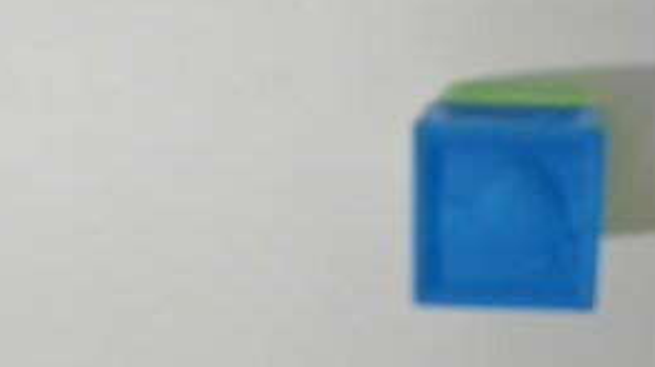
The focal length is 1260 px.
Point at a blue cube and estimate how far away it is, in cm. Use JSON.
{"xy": [506, 173], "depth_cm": 35.6}
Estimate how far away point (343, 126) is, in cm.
45.2
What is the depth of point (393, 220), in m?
0.46
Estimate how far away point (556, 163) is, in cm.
35.5
